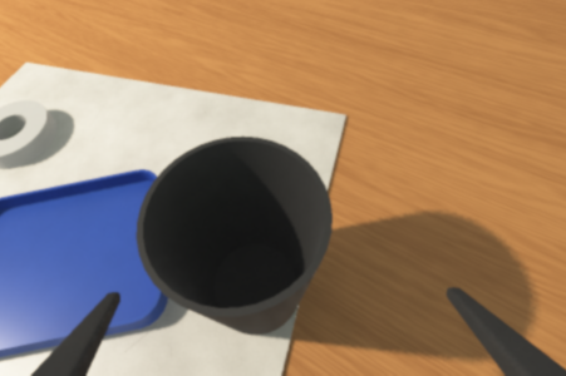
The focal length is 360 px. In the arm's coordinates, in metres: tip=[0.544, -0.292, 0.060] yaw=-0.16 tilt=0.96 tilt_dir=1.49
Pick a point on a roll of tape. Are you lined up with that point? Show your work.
Roll of tape: at (9, 124)
Where the gripper would land if lowered straight down: (291, 360)
Offset right in the picture ≈ -0.259 m
Offset up in the picture ≈ 0.206 m
Picture right, in the arm's axes = (cos(yaw), sin(yaw)) = (cos(-0.16), sin(-0.16)) = (0.987, -0.159)
Picture up, in the arm's axes = (-sin(yaw), cos(yaw)) = (0.159, 0.987)
Move = offset right * picture right + offset up * picture up = -0.259 * (0.987, -0.159) + 0.206 * (0.159, 0.987) = (-0.223, 0.245) m
Target = tip + move = (0.544, -0.292) + (-0.223, 0.245) = (0.321, -0.047) m
Length of the move = sqrt((-0.223)^2 + 0.245^2) = 0.331 m
Lined up (within 0.02 m)? 0.331 >= 0.02, so no
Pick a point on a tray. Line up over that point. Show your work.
Tray: at (43, 270)
Where the gripper would land if lowered straight down: (291, 360)
Offset right in the picture ≈ -0.176 m
Offset up in the picture ≈ 0.061 m
Picture right, in the arm's axes = (cos(yaw), sin(yaw)) = (cos(-0.16), sin(-0.16)) = (0.987, -0.159)
Picture up, in the arm's axes = (-sin(yaw), cos(yaw)) = (0.159, 0.987)
Move = offset right * picture right + offset up * picture up = -0.176 * (0.987, -0.159) + 0.061 * (0.159, 0.987) = (-0.164, 0.088) m
Target = tip + move = (0.544, -0.292) + (-0.164, 0.088) = (0.380, -0.204) m
Length of the move = sqrt((-0.164)^2 + 0.088^2) = 0.186 m
Lined up to begin with (within 0.02 m)? 0.186 >= 0.02, so no
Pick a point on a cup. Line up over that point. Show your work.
Cup: at (236, 231)
Where the gripper would land if lowered straight down: (291, 360)
Offset right in the picture ≈ -0.030 m
Offset up in the picture ≈ 0.072 m
Picture right, in the arm's axes = (cos(yaw), sin(yaw)) = (cos(-0.16), sin(-0.16)) = (0.987, -0.159)
Picture up, in the arm's axes = (-sin(yaw), cos(yaw)) = (0.159, 0.987)
Move = offset right * picture right + offset up * picture up = -0.030 * (0.987, -0.159) + 0.072 * (0.159, 0.987) = (-0.018, 0.076) m
Target = tip + move = (0.544, -0.292) + (-0.018, 0.076) = (0.526, -0.216) m
Length of the move = sqrt((-0.018)^2 + 0.076^2) = 0.078 m
Lined up to begin with (within 0.02 m)? 0.078 >= 0.02, so no
